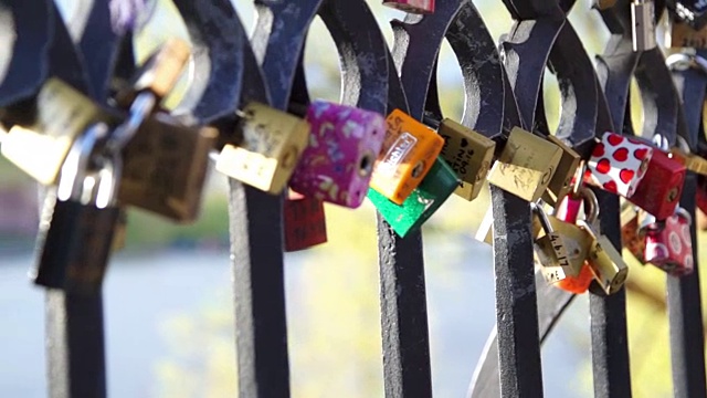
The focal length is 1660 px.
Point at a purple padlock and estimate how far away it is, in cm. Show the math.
Location: (339, 154)
Endpoints: (324, 200), (354, 107)
Apparent size = sqrt((354 - 324)**2 + (200 - 107)**2) = 98 px
Real size ~ 4.2 cm
Distance from the camera = focal length * real size / apparent size = 1660 * 4.2 / 98 = 71.1 cm
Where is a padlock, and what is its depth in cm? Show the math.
Location: (78, 222)
Endpoints: (65, 289), (96, 125)
Apparent size = sqrt((96 - 65)**2 + (289 - 125)**2) = 167 px
Real size ~ 6.2 cm
Distance from the camera = focal length * real size / apparent size = 1660 * 6.2 / 167 = 61.6 cm
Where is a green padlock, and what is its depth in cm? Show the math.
Location: (418, 199)
Endpoints: (386, 220), (455, 174)
Apparent size = sqrt((455 - 386)**2 + (220 - 174)**2) = 83 px
Real size ~ 4.0 cm
Distance from the camera = focal length * real size / apparent size = 1660 * 4.0 / 83 = 80.0 cm
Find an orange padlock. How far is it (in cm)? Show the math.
Location: (404, 156)
Endpoints: (389, 198), (417, 121)
Apparent size = sqrt((417 - 389)**2 + (198 - 121)**2) = 82 px
Real size ~ 3.8 cm
Distance from the camera = focal length * real size / apparent size = 1660 * 3.8 / 82 = 76.9 cm
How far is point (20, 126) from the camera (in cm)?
64.7
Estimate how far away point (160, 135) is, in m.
0.627
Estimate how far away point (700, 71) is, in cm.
111.9
